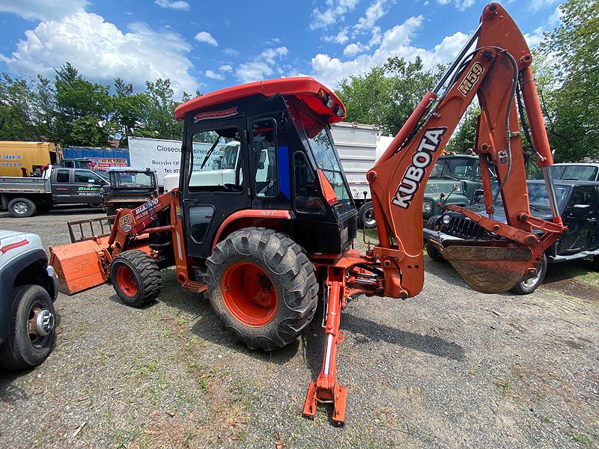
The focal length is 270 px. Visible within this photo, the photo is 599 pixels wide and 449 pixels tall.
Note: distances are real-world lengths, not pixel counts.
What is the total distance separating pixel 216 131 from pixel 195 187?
690 mm

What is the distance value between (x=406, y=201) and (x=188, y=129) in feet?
8.29

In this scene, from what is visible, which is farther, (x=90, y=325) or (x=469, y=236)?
(x=469, y=236)

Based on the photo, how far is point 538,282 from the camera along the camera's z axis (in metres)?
4.23

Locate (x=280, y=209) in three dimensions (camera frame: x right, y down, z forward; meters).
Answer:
(-0.19, -0.15, 2.71)

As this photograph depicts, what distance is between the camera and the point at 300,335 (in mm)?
2832

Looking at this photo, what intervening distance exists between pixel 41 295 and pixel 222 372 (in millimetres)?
2020

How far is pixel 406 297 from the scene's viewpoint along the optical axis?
8.75 feet

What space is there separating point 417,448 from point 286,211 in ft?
6.85

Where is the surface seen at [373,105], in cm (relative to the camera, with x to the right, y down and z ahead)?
(644, -1043, 2325)

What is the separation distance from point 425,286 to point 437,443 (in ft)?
9.30

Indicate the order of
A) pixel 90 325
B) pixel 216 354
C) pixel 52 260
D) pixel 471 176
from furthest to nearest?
pixel 471 176
pixel 52 260
pixel 90 325
pixel 216 354

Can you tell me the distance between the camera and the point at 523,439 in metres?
1.88

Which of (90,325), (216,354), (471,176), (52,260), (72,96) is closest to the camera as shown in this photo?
(216,354)

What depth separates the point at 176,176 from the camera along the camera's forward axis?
10258mm

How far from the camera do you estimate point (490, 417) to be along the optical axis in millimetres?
2045

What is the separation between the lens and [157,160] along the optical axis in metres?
14.4

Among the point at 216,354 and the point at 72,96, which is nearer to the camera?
the point at 216,354

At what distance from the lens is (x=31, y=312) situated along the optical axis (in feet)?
8.64

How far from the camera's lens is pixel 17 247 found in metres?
2.51

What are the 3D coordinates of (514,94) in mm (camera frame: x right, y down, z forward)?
(1933, -1167, 2391)

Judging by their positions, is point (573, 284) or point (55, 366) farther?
point (573, 284)

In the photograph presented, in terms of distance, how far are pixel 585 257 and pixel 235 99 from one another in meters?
6.69
